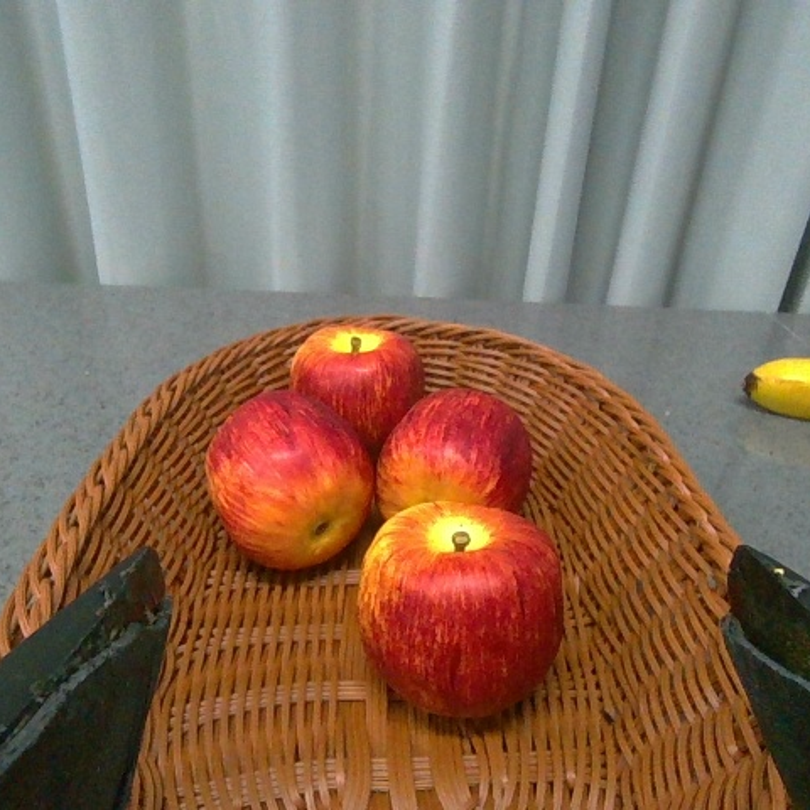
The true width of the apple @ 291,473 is 65 mm.
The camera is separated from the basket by 234 mm.
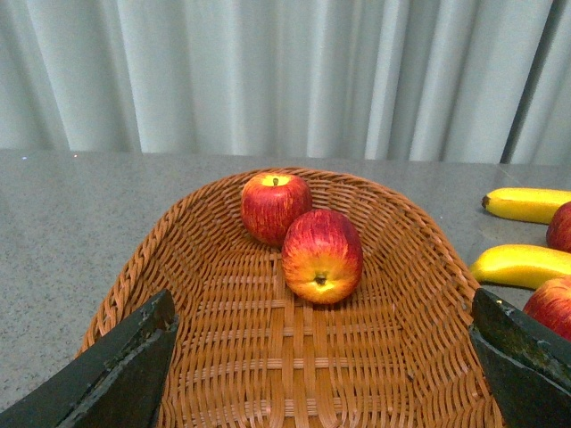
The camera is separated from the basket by 248 mm.
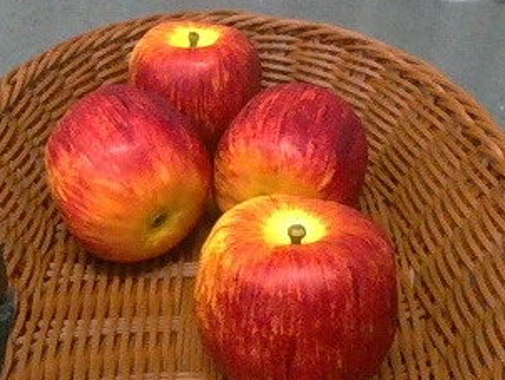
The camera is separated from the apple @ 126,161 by 263 mm.
